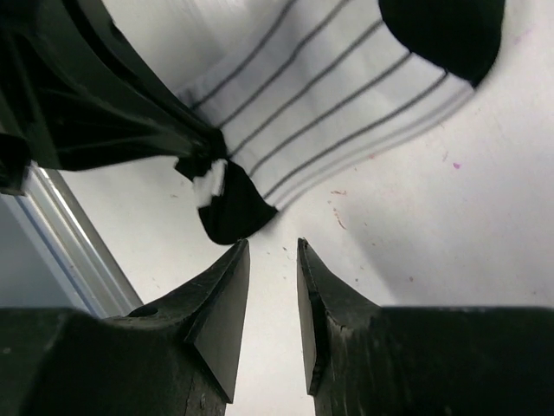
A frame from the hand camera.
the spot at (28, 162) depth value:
6.2 inches
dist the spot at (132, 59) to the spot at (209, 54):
2.2 inches
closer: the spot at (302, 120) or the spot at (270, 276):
the spot at (302, 120)
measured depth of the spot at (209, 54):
7.8 inches
